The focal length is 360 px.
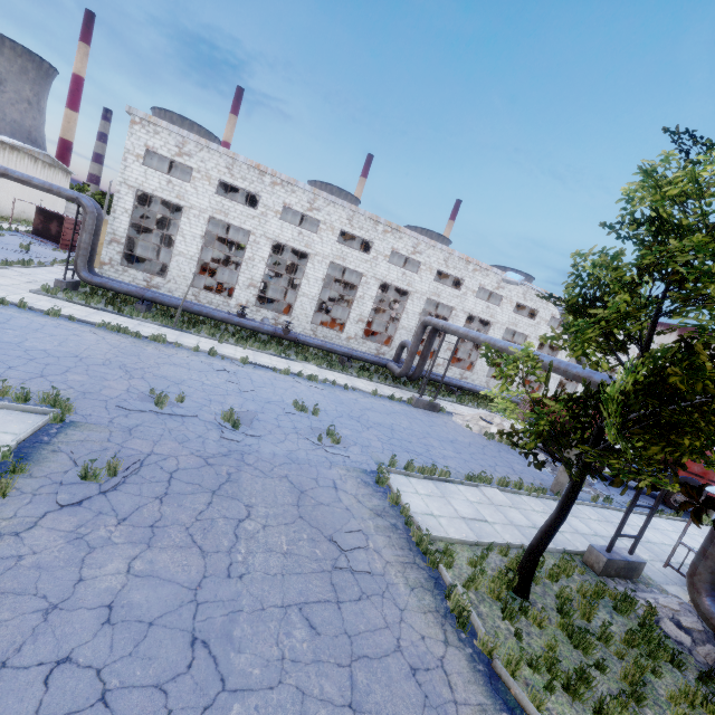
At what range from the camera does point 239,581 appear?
6.04 metres

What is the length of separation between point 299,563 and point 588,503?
13.8 m

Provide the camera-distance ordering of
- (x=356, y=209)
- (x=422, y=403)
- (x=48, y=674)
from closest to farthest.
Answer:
1. (x=48, y=674)
2. (x=422, y=403)
3. (x=356, y=209)

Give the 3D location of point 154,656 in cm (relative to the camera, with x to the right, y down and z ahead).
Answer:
(-259, 382, 457)

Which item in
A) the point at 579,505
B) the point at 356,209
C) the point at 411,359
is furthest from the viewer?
the point at 356,209

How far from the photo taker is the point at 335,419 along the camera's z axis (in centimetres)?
1497

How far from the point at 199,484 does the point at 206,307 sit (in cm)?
1734

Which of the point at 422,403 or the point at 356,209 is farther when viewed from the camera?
the point at 356,209

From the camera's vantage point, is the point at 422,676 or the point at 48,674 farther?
the point at 422,676

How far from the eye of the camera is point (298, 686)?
480cm

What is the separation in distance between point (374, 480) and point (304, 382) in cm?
866

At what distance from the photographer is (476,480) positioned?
43.7ft

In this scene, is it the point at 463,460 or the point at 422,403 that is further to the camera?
the point at 422,403

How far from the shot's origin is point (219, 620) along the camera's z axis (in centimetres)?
529

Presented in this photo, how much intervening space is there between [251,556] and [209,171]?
25.1m

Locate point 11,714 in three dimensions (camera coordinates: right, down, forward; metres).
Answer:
(-3.54, 3.65, 3.66)

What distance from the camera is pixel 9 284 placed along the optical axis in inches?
700

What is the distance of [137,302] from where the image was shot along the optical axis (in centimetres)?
2116

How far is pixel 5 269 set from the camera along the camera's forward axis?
20.1m

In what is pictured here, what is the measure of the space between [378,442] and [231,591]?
874cm

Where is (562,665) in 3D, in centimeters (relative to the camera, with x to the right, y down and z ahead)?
(380, 571, 663)

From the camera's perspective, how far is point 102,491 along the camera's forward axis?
6914 mm

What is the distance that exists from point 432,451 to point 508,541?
17.1 ft
